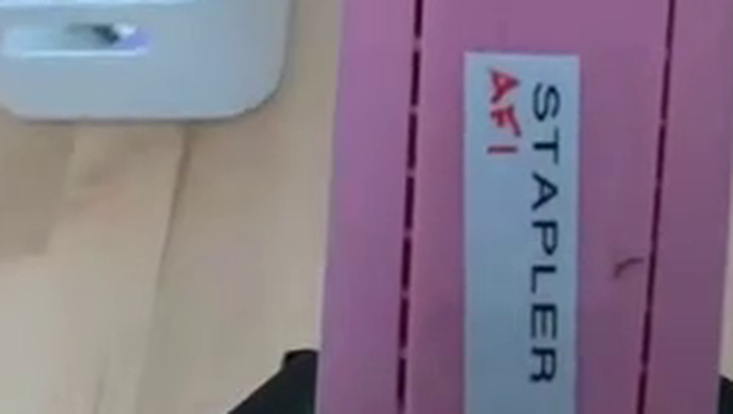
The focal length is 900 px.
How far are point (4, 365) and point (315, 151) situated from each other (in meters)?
0.14

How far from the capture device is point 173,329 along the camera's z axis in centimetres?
33.1

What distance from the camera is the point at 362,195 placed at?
80 mm

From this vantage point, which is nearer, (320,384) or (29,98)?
(320,384)

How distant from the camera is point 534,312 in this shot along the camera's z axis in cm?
7.8

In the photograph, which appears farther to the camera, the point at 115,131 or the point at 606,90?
the point at 115,131

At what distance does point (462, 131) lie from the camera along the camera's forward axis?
79 millimetres

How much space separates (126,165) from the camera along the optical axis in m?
0.37

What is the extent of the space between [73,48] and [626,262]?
0.998 feet

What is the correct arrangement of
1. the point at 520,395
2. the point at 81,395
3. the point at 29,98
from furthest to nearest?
the point at 29,98 → the point at 81,395 → the point at 520,395

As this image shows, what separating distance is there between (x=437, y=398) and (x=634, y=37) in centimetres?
3.6

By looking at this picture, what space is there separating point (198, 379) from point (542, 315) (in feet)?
0.85

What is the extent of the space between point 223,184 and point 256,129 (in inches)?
1.09

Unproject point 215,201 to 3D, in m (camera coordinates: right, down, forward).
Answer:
(-0.059, -0.002, 0.354)

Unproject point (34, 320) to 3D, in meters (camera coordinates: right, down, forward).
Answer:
(-0.123, 0.043, 0.338)

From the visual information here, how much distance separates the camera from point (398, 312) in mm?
79

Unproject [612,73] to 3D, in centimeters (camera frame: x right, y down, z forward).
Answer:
(2.2, -1.2, 7.9)

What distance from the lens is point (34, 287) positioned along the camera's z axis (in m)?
0.34

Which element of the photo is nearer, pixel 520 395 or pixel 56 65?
pixel 520 395

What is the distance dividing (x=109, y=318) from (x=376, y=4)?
0.28 metres

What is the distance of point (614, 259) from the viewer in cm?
7.8

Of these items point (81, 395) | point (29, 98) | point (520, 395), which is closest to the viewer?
point (520, 395)

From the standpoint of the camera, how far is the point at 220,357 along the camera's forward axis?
32.4 cm
